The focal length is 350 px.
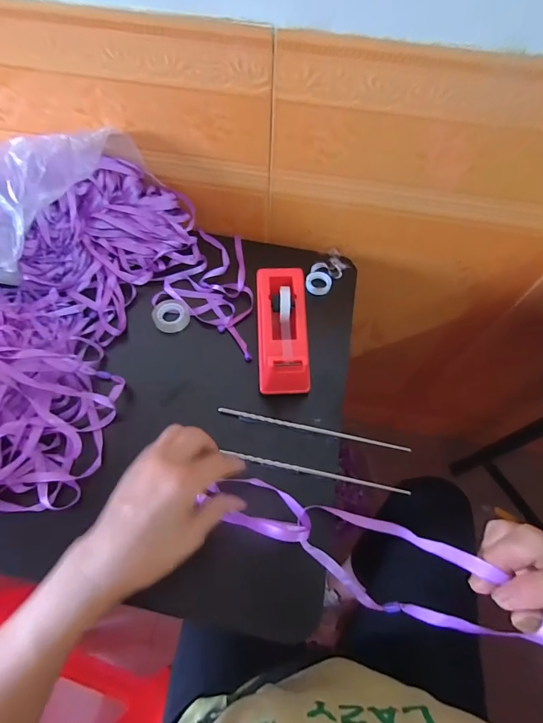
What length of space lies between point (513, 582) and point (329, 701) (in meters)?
0.185

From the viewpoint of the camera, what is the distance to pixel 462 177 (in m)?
0.485

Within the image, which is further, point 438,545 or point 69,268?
point 69,268

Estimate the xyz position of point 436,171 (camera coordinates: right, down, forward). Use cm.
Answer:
(22.2, -25.6, 47.2)

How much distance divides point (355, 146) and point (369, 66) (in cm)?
8.2

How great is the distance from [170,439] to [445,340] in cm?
78.7

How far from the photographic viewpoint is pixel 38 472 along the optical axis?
36.8 centimetres

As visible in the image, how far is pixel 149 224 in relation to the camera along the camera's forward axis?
1.706 ft

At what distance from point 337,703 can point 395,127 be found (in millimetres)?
586

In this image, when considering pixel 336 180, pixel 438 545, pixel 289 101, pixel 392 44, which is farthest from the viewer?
pixel 336 180

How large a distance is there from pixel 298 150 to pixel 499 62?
227 mm

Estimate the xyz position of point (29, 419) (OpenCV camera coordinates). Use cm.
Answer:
(-26.8, 6.4, 38.8)

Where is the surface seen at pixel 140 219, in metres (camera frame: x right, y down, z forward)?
(-0.193, -0.209, 0.516)

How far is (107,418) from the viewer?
16.10 inches

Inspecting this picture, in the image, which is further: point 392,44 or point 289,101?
point 289,101

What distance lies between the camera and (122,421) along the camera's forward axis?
42.2 centimetres

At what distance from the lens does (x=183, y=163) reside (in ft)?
1.704

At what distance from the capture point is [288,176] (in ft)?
1.639

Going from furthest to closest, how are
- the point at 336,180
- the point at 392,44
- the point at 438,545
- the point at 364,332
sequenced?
the point at 364,332
the point at 336,180
the point at 392,44
the point at 438,545

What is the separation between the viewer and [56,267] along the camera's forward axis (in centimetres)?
48.9

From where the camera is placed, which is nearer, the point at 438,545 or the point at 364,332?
the point at 438,545

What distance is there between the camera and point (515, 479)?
940mm

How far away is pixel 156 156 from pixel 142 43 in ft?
0.444
